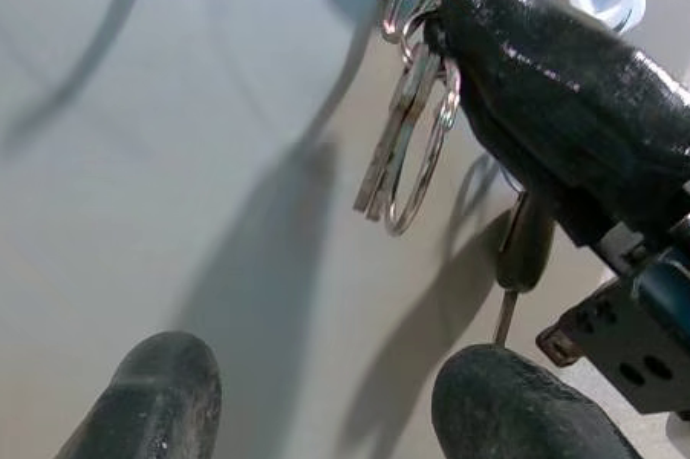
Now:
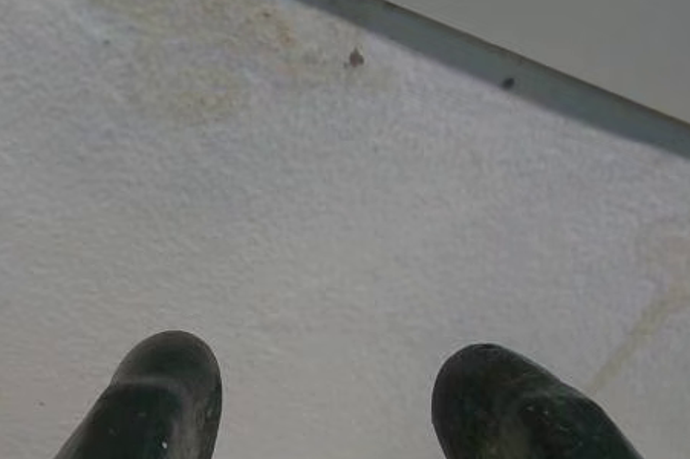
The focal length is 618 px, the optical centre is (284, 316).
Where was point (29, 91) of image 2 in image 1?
out of view
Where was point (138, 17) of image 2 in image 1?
out of view
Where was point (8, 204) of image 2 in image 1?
out of view
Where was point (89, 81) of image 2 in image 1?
out of view
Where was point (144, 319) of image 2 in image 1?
out of view
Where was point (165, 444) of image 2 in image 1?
on the gripper
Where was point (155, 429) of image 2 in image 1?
on the gripper
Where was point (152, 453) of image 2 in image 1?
on the gripper
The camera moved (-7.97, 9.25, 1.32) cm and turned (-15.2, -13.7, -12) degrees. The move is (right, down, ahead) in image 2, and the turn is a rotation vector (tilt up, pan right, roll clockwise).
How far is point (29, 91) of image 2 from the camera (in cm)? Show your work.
Same point in image 1: out of view, so can't triangulate
Depth: about 19.7 cm
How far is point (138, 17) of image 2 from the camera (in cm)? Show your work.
Same point in image 1: out of view, so can't triangulate
Depth: about 18.7 cm
